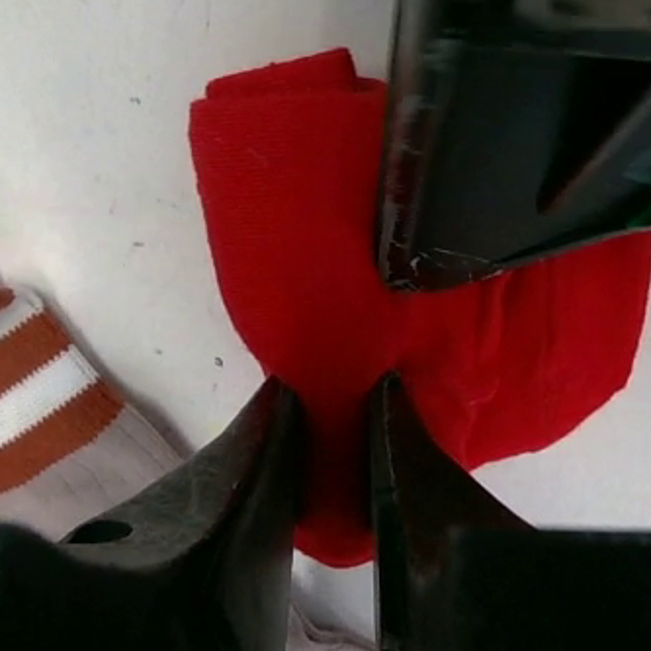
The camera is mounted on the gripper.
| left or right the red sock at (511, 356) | right |
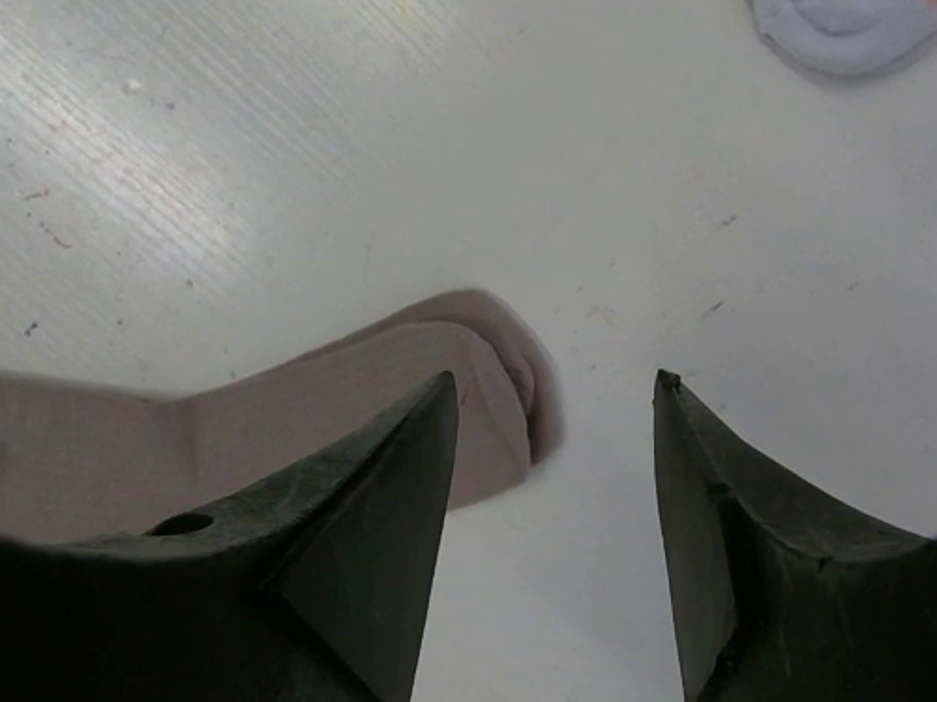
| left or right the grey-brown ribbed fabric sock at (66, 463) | left |
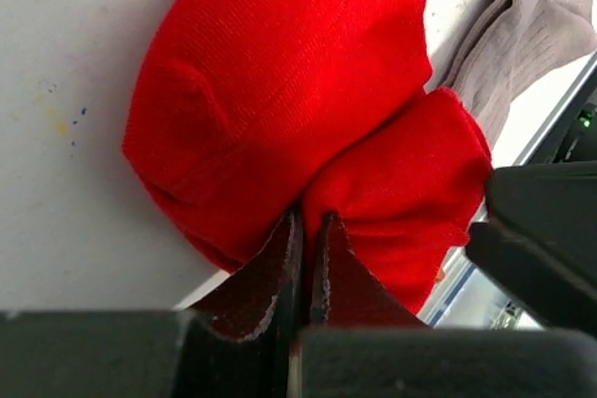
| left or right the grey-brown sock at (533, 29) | right |
